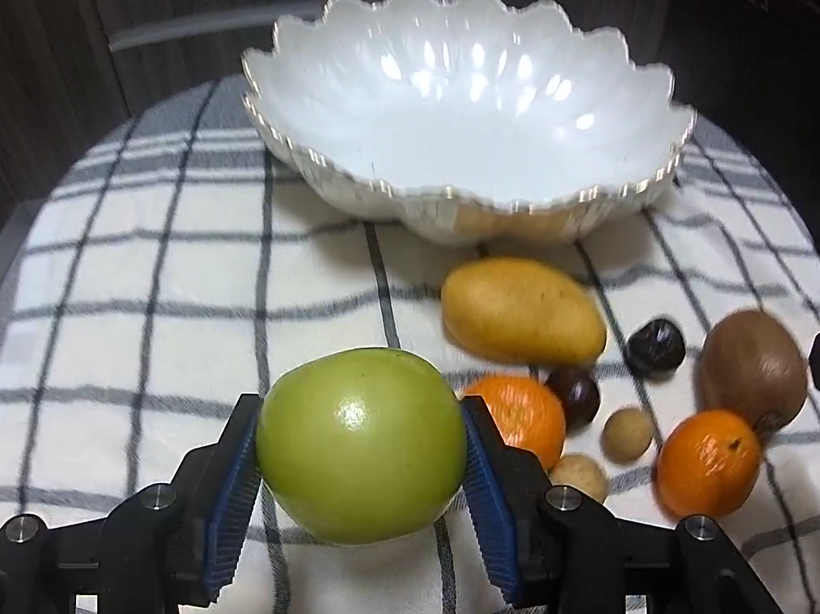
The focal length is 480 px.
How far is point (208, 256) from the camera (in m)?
0.259
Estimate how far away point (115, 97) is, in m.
0.772
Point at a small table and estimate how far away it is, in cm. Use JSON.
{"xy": [147, 301], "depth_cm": 23.9}
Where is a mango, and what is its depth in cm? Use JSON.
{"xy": [523, 310], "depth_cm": 19.1}
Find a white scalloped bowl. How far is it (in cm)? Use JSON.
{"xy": [468, 121], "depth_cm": 32.9}
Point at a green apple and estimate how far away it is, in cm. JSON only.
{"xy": [360, 446], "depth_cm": 8.6}
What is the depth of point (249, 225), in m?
0.275
